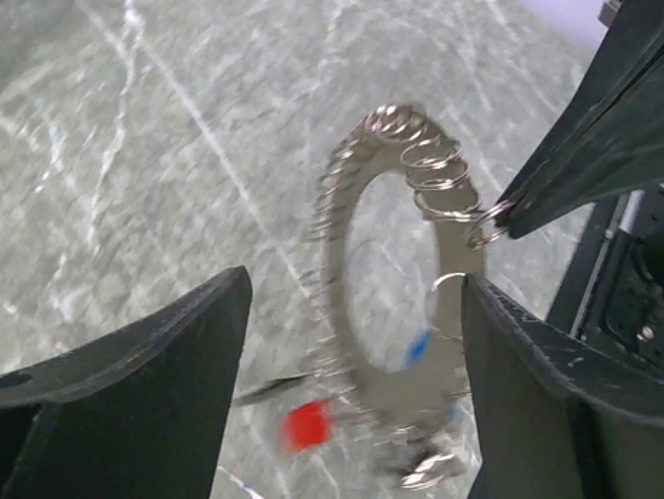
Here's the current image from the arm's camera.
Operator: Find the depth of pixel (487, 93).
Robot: 56.0 centimetres.
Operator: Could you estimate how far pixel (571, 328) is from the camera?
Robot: 47.0 centimetres.
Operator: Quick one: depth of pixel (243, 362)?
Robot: 38.2 centimetres.
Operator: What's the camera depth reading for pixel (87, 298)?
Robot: 37.2 centimetres.
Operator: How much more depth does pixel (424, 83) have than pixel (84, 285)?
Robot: 16.4 centimetres.
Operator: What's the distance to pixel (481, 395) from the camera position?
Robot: 11.9 centimetres.
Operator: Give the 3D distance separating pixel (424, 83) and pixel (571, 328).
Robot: 26.7 centimetres.
